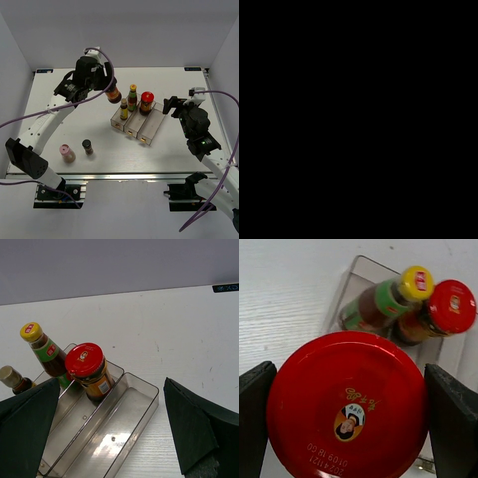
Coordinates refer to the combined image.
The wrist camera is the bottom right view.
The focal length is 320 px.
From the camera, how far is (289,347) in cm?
44.3

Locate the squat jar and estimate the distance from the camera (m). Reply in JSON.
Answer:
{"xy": [346, 413], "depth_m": 0.127}

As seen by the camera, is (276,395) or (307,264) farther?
(307,264)

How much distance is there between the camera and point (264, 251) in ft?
1.445

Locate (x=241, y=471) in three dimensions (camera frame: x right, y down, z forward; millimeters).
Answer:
(-39, 38, 111)

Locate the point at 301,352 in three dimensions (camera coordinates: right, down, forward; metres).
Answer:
(-0.022, -0.002, 0.123)

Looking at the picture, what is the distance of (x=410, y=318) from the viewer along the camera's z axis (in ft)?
1.356

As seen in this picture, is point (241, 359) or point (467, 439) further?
point (241, 359)

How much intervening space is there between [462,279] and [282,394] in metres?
0.497

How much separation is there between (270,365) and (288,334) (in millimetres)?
308

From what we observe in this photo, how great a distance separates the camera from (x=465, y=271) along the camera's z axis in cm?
55.2

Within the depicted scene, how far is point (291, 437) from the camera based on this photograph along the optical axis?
12.6cm

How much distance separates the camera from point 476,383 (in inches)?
21.20

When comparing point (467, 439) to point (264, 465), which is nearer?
point (467, 439)

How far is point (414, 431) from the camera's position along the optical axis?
0.423 ft

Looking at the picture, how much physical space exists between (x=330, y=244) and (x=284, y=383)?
39.4 centimetres

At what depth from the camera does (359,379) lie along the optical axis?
12.5 cm

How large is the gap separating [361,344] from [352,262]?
38.6 cm
